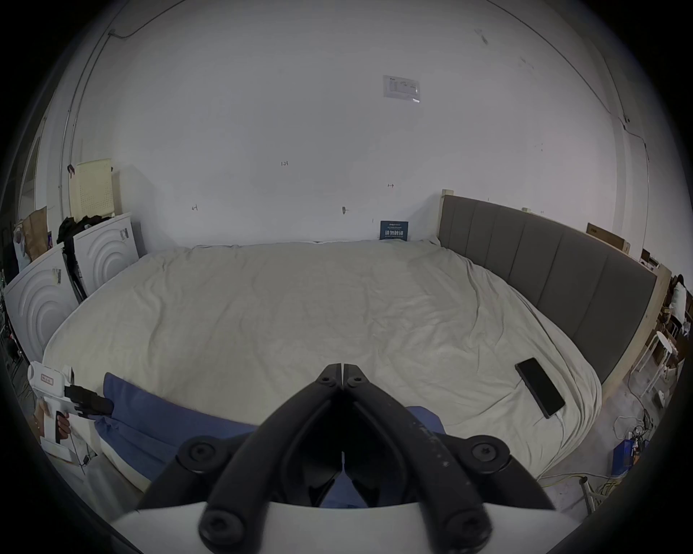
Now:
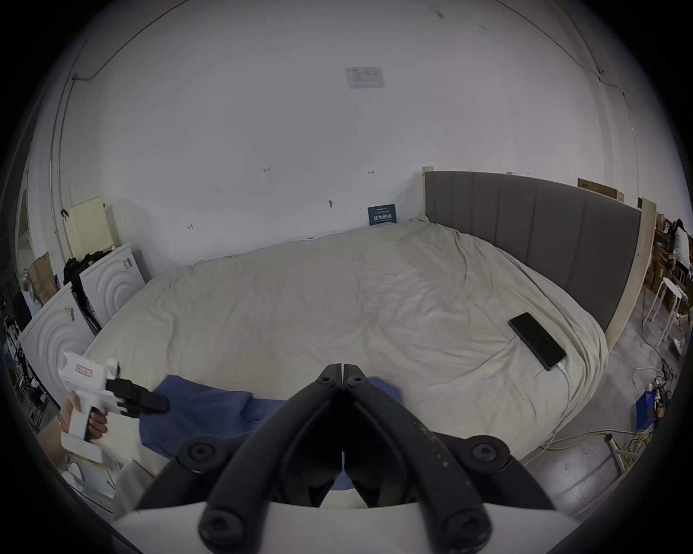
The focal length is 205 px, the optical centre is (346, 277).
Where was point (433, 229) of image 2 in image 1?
[445, 255]
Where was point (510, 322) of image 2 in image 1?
[517, 366]
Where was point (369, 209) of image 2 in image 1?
[382, 222]
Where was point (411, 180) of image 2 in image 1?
[429, 200]
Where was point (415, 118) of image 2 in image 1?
[444, 139]
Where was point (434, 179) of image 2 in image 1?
[454, 204]
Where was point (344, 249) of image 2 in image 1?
[353, 261]
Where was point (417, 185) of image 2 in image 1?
[434, 207]
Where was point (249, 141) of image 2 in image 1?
[271, 131]
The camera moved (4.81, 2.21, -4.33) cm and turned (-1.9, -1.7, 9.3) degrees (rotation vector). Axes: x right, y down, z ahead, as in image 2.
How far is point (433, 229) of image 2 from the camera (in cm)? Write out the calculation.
In image 1: (445, 255)
Lens distortion: too large to triangulate
Estimated depth ≈ 93.0 cm
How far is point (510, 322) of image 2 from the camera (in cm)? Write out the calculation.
In image 1: (517, 366)
Lens distortion: too large to triangulate
Estimated depth ≈ 35.8 cm
